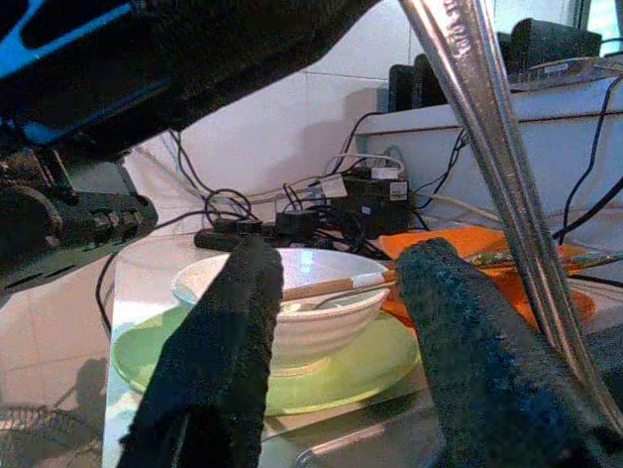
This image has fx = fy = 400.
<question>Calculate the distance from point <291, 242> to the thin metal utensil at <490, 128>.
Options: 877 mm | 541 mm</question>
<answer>541 mm</answer>
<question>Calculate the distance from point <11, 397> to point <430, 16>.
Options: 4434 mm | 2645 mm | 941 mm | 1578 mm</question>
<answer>941 mm</answer>
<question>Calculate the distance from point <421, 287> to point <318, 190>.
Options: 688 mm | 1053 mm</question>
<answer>688 mm</answer>
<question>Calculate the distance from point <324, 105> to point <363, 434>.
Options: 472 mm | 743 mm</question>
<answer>743 mm</answer>
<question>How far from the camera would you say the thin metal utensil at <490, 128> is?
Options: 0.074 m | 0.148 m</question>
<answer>0.074 m</answer>
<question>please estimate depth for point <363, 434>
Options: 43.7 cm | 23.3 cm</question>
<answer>23.3 cm</answer>
